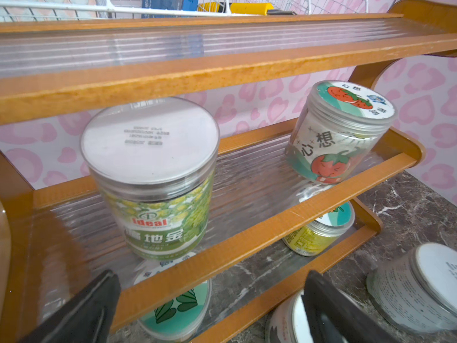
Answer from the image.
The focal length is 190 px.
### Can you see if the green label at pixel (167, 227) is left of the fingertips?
Yes.

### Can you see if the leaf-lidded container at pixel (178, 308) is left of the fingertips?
Yes.

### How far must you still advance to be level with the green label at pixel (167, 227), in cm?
Approximately 3 cm.

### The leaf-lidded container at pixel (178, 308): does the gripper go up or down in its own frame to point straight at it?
Down.

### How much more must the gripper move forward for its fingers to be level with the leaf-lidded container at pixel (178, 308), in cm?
About 5 cm.

